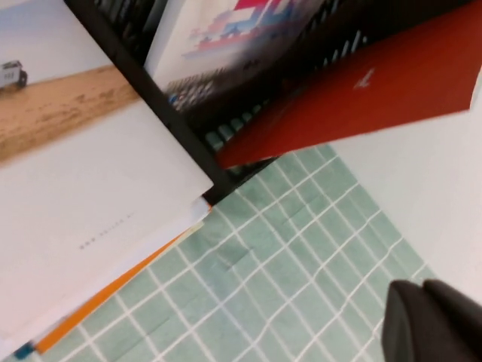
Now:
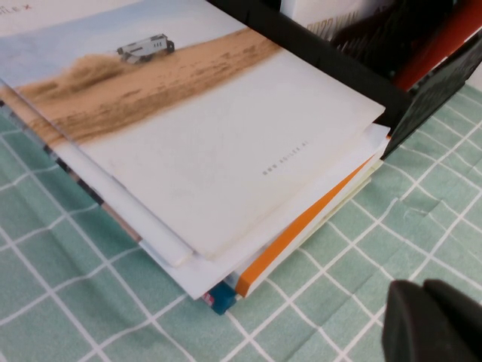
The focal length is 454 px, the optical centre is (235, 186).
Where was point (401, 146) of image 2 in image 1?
[236, 191]
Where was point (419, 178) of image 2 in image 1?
[238, 227]
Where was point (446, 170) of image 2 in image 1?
[263, 223]
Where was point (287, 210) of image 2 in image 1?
[93, 284]
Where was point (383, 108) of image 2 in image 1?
[212, 184]
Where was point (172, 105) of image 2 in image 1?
[8, 157]
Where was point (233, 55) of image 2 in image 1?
[88, 99]
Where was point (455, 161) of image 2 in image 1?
[275, 212]
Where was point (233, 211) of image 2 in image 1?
[41, 286]
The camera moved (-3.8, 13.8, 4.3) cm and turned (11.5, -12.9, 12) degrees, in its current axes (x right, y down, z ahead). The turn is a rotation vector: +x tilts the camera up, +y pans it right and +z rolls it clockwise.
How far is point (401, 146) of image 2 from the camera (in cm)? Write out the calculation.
Match in image 1: (236, 191)
Lens distortion: small
With the camera's turn undone = (236, 191) rotated by (-11.5, 12.9, -12) degrees = (352, 273)
Disparity in y = 273 - 146 = 127 px
Pixels from centre = 273 - 186 = 87 px
Depth = (focal length · move down - pixels from centre · move ahead) / disparity = (454 · 13.8 - 87 · 4.3) / 127 = (6265.2 - 374.1) / 127 = 5891.1 / 127 = 46.4 cm
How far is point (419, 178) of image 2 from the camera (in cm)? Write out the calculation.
Match in image 1: (238, 227)
Lens distortion: small
With the camera's turn undone = (238, 227) rotated by (-11.5, 12.9, -12) degrees = (363, 311)
Disparity in y = 311 - 178 = 133 px
Pixels from centre = 311 - 186 = 125 px
Depth = (focal length · move down - pixels from centre · move ahead) / disparity = (454 · 13.8 - 125 · 4.3) / 133 = (6265.2 - 537.5) / 133 = 5727.7 / 133 = 43.1 cm
